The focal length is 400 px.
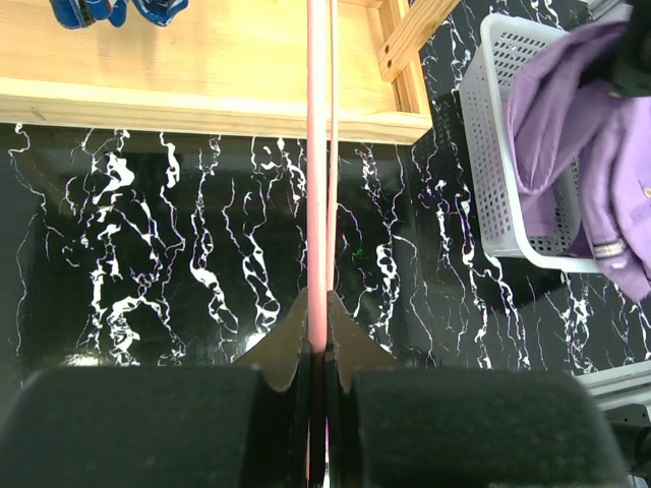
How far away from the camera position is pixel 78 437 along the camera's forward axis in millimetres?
30

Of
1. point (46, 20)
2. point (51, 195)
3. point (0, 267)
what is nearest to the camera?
point (0, 267)

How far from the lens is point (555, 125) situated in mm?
443

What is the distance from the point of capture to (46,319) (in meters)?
0.36

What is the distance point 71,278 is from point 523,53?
65.2 centimetres

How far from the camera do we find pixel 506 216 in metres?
0.48

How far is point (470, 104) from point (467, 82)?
36 millimetres

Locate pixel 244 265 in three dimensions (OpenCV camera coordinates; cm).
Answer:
(-9.0, 2.0, 43.5)

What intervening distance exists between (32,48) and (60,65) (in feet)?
0.10

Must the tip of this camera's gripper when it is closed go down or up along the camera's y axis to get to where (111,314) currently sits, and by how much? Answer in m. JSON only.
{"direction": "down", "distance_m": 0.045}

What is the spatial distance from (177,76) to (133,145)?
0.324ft

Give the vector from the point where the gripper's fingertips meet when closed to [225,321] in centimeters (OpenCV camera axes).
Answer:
(-10.4, 5.8, 26.4)

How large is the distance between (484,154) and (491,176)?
0.04 m

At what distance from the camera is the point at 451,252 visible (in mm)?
535

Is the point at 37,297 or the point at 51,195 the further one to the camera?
the point at 51,195

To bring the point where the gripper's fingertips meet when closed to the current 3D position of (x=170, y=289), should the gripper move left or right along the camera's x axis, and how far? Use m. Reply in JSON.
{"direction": "left", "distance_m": 0.157}

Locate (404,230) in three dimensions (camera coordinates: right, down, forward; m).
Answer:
(0.101, -0.023, 0.517)

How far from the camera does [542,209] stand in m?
0.60

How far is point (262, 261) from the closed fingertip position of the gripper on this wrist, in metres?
0.30

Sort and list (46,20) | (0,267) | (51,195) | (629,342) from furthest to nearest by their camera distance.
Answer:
(629,342) → (46,20) → (51,195) → (0,267)

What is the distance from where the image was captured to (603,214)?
0.44 m

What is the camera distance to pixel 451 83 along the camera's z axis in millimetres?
613

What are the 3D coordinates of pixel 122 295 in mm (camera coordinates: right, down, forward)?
(-200, 47, 386)

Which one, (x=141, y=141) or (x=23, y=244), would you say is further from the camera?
(x=141, y=141)

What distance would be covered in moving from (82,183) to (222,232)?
146 millimetres

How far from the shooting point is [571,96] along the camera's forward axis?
42.7 centimetres

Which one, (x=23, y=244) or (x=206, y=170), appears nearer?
(x=23, y=244)
